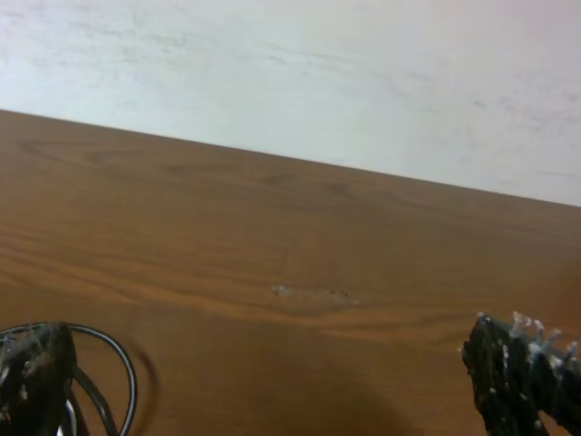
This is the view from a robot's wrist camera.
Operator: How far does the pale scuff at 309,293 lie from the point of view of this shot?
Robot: 14.2 inches
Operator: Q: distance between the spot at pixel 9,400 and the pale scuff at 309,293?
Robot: 11.8 inches
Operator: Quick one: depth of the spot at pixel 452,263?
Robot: 17.6 inches
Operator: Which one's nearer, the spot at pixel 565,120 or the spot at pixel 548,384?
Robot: the spot at pixel 548,384
